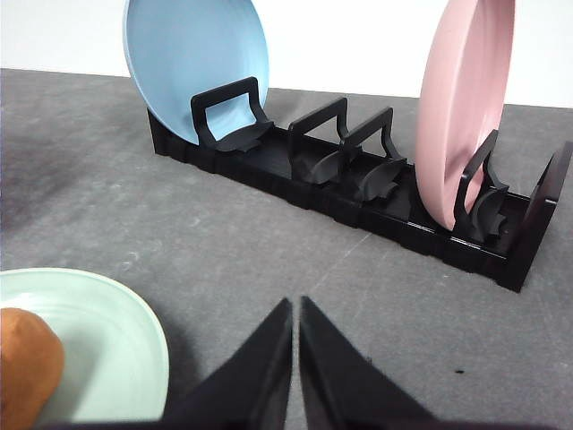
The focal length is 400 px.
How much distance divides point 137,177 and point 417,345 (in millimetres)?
324

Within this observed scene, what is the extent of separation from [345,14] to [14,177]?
19.86 inches

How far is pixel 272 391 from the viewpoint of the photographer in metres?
0.078

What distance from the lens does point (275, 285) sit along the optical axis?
0.986 feet

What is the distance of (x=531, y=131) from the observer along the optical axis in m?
0.566

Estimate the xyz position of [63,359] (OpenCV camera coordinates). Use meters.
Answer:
(-0.125, 0.079, 0.220)

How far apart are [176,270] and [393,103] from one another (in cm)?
48.2

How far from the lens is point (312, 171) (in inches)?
15.08

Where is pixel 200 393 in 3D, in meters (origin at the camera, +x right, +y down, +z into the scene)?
(-0.017, 0.033, 0.074)

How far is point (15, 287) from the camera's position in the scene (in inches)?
10.45

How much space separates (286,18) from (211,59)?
0.749ft

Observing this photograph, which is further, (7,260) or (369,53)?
(369,53)

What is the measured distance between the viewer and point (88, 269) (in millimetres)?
310

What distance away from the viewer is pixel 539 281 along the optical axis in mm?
312

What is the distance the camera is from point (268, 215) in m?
0.378

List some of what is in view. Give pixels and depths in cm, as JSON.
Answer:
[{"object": "tabletop", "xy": [223, 224], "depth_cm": 36.4}, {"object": "dish rack", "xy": [357, 197], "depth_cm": 36.5}]

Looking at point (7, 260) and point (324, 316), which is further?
point (7, 260)

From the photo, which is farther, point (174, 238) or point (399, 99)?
point (399, 99)
